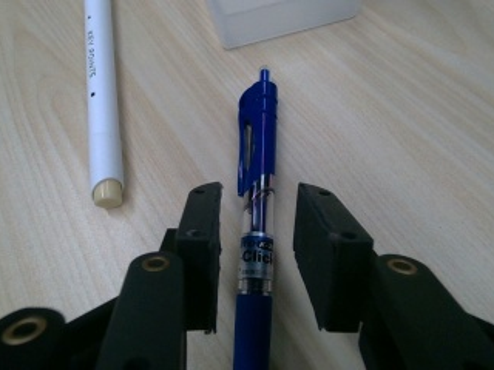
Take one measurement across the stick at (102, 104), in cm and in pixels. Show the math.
True size: about 1.2 cm
Edge pixels: (89, 105), (118, 103)
Size in the image = sqrt((118 - 89)^2 + (105 - 103)^2) = 29 px
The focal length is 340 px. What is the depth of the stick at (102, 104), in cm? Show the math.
Distance = focal length * true size / size in the image = 340 * 1.2 / 29 = 14.1 cm
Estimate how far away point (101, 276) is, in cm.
12.3
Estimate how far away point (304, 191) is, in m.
0.091
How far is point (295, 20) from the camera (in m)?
0.166
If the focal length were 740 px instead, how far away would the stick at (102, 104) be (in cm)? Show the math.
Distance = focal length * true size / size in the image = 740 * 1.2 / 29 = 30.6 cm
